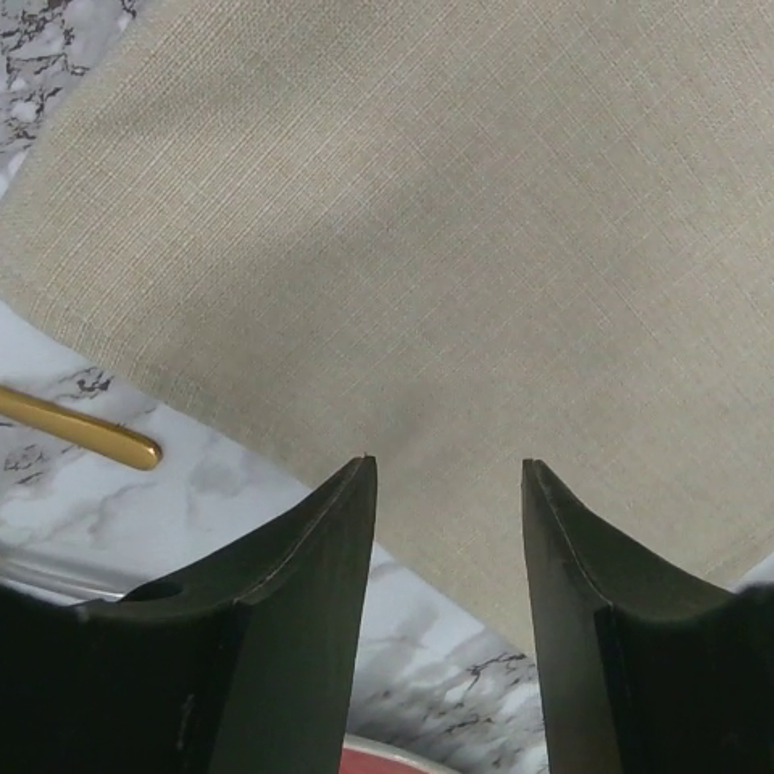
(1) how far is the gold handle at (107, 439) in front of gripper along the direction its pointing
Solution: Roughly 3.1cm ahead of the tips.
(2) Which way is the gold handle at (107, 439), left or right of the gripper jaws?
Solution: I'd say left.
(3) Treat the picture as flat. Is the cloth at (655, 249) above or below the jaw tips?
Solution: The cloth at (655, 249) appears above the jaw tips in the picture.
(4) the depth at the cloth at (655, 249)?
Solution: Close to 18.0cm.
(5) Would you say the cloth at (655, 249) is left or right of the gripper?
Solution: Pretty sure it's right.
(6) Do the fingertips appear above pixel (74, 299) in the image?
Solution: No.
